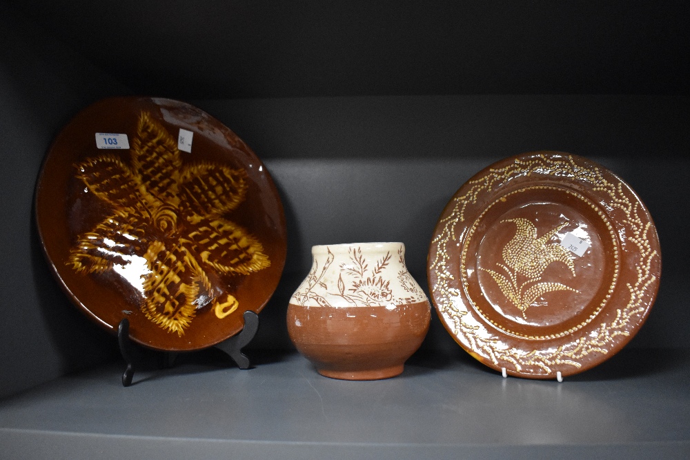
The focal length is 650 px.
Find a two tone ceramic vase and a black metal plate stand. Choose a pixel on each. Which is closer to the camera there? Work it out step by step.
Two tone ceramic vase: at (359, 312), depth ≈ 80.8 cm
Black metal plate stand: at (170, 356), depth ≈ 91.6 cm
Comparison: 80.8 < 91.6
Closer: two tone ceramic vase
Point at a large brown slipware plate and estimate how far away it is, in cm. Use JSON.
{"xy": [160, 221], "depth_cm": 92.8}
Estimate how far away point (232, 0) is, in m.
0.793
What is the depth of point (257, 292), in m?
0.932
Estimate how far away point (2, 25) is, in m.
0.775
